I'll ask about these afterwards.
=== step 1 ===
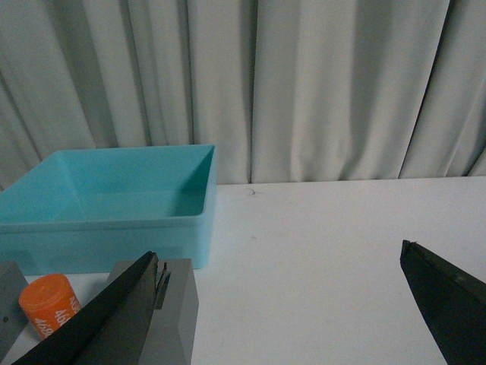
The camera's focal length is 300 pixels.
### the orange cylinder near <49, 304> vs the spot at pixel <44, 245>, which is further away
spot at pixel <44, 245>

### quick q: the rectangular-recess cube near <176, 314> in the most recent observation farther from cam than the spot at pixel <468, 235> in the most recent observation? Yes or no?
no

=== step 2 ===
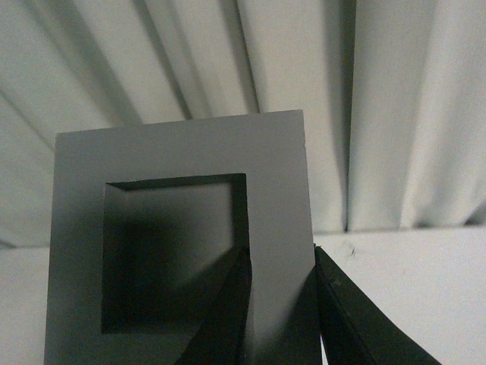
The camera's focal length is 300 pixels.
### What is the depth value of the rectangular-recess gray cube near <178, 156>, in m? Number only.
0.101

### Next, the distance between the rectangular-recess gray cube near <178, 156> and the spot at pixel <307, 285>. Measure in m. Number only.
0.057

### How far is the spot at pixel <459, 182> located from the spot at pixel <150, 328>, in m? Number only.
0.486

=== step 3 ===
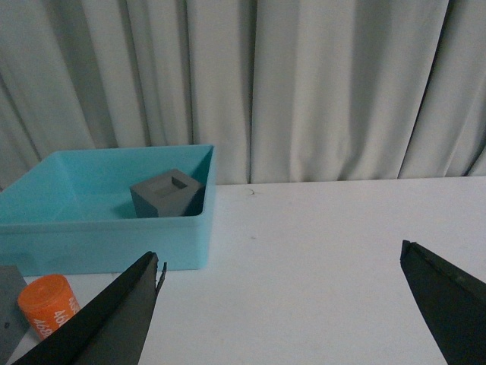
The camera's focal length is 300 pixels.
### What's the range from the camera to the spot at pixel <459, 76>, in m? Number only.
0.506

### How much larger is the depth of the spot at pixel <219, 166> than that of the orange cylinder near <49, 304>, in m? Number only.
0.321

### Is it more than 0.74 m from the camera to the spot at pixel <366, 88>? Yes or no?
no

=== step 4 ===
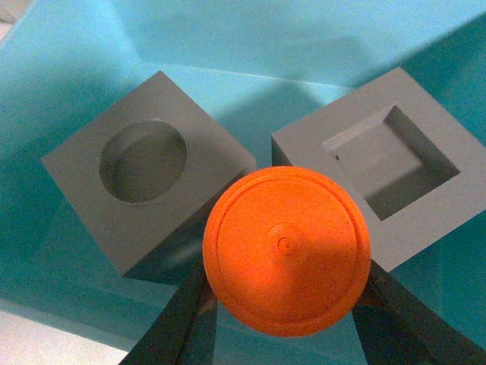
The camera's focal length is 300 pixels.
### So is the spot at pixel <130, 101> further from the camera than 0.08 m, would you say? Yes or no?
yes

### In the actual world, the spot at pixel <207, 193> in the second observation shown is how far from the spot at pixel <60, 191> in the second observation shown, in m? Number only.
0.050

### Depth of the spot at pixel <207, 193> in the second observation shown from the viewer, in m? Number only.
0.111

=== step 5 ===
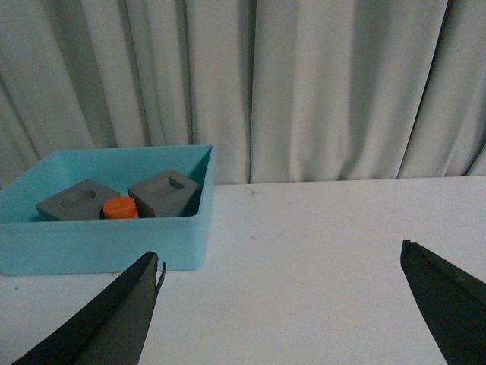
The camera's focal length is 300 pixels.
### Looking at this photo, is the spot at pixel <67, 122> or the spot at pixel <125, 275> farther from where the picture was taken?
spot at pixel <67, 122>

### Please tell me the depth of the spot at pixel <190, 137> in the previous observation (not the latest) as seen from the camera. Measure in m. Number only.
0.173

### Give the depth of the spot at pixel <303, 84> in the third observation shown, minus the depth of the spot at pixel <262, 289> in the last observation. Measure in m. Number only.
0.115

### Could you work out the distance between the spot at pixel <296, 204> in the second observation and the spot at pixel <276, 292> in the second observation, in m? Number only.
0.027

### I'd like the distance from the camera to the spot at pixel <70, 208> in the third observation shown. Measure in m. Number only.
0.590

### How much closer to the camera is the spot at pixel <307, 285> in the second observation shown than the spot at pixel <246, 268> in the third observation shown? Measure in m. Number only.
0.358

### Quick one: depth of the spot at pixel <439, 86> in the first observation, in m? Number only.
0.519

